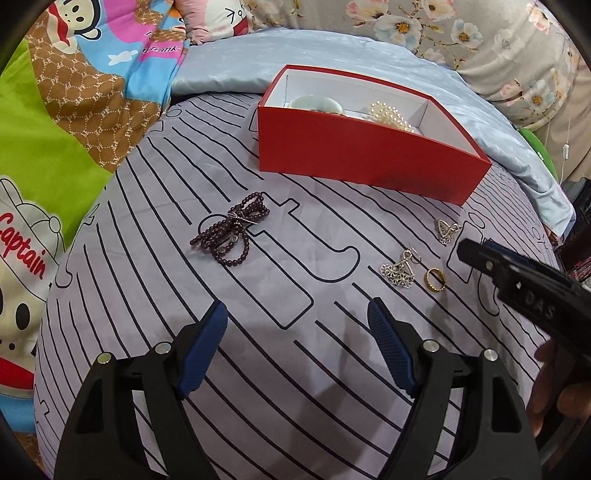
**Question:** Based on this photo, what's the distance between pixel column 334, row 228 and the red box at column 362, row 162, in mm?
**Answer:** About 66 mm

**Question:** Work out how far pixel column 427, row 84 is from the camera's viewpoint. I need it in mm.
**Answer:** About 435 mm

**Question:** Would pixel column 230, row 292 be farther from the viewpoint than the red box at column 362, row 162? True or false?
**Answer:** False

